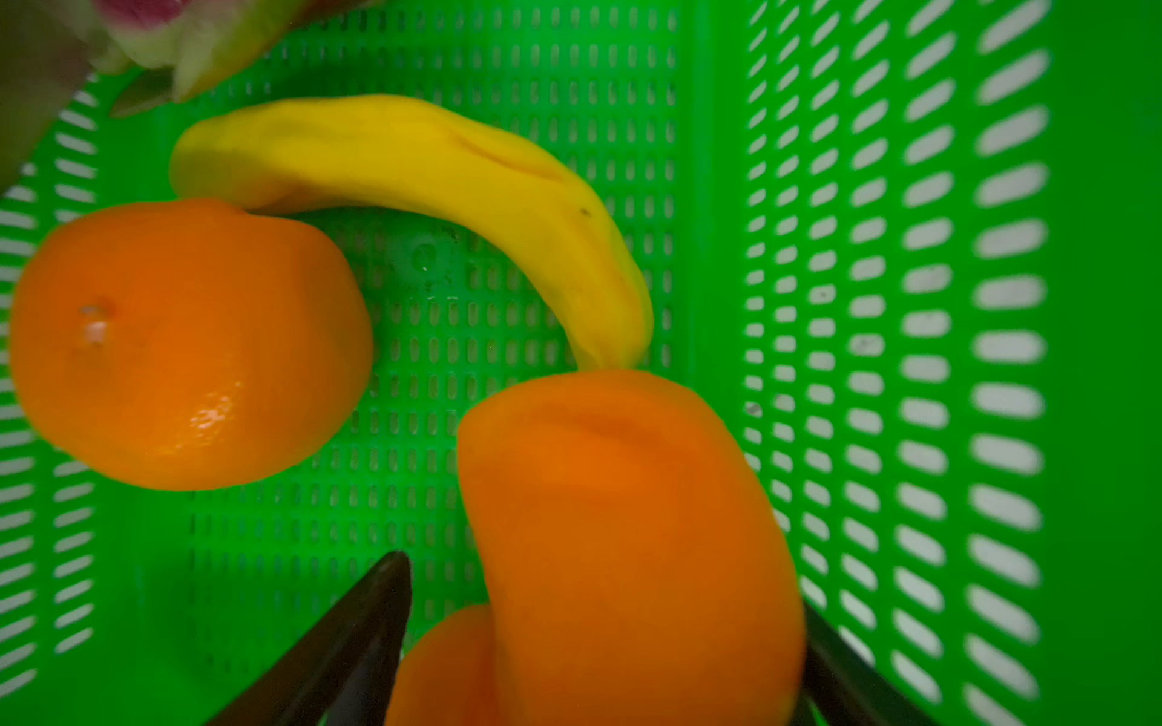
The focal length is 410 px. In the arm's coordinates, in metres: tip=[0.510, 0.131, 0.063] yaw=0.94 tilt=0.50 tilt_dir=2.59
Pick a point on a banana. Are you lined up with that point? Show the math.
Banana: at (284, 157)
Spot straight below the gripper: (566, 507)
Gap right in the picture ≈ -0.072 m
Gap up in the picture ≈ 0.096 m
Picture right, in the arm's axes = (cos(yaw), sin(yaw)) = (cos(0.94), sin(0.94)) = (0.590, 0.808)
Picture up, in the arm's axes = (-sin(yaw), cos(yaw)) = (-0.808, 0.590)
Move = gap right * picture right + gap up * picture up = -0.072 * (0.590, 0.808) + 0.096 * (-0.808, 0.590) = (-0.120, -0.002) m
Goal = tip + move = (0.510, 0.131) + (-0.120, -0.002) = (0.390, 0.129) m
Distance to move = sqrt((-0.120)^2 + (-0.002)^2) = 0.120 m
Lined up (within 0.02 m)? 0.120 >= 0.02, so no
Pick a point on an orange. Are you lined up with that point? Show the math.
Orange: at (191, 341)
Spot straight below the gripper: (566, 507)
Gap right in the picture ≈ -0.078 m
Gap up in the picture ≈ 0.051 m
Picture right, in the arm's axes = (cos(yaw), sin(yaw)) = (cos(0.94), sin(0.94)) = (0.590, 0.808)
Picture up, in the arm's axes = (-sin(yaw), cos(yaw)) = (-0.808, 0.590)
Move = gap right * picture right + gap up * picture up = -0.078 * (0.590, 0.808) + 0.051 * (-0.808, 0.590) = (-0.087, -0.033) m
Goal = tip + move = (0.510, 0.131) + (-0.087, -0.033) = (0.423, 0.098) m
Distance to move = sqrt((-0.087)^2 + (-0.033)^2) = 0.093 m
Lined up (within 0.02 m)? 0.093 >= 0.02, so no
